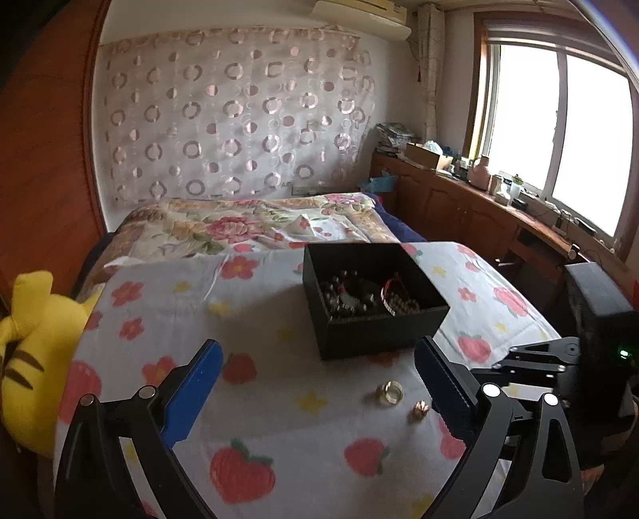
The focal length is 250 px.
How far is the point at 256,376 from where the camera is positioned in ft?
0.663

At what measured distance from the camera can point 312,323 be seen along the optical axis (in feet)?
0.863

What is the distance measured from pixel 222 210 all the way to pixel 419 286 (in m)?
1.141

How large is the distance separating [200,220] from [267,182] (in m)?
1.042

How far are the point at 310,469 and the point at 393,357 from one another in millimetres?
139

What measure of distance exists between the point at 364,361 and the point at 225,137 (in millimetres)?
1935

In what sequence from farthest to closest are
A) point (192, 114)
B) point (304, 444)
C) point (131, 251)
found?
point (192, 114) → point (131, 251) → point (304, 444)

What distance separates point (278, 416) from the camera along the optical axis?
17.3 centimetres

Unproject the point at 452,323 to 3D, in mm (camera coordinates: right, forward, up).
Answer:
(171, 278, -67)

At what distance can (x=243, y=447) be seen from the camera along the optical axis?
146 millimetres

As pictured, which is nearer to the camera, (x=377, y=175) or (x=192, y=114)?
(x=192, y=114)

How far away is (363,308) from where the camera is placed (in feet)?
0.780

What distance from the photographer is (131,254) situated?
0.707m

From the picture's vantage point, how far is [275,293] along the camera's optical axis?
29.9cm

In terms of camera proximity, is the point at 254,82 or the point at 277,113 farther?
the point at 277,113

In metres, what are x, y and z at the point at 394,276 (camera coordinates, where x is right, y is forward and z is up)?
(0.093, 0.292, -0.005)

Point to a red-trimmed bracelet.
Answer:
(393, 298)

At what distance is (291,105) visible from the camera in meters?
1.624
